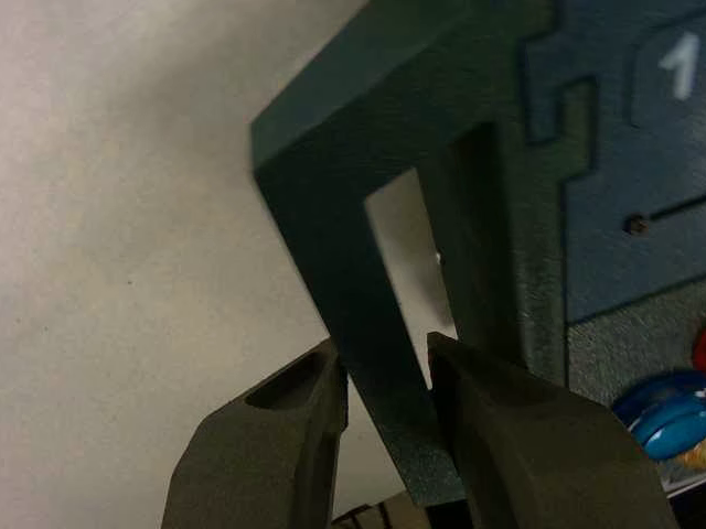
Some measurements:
Check whether the distance from the camera to the surface at 86,418 exceeds 50 centimetres.
Nope.
Check whether the distance from the camera to the surface at 52,118 exceeds 20 centimetres.
Nope.
Check whether the distance from the camera to the surface at 243,283 exceeds 30 centimetres.
Nope.
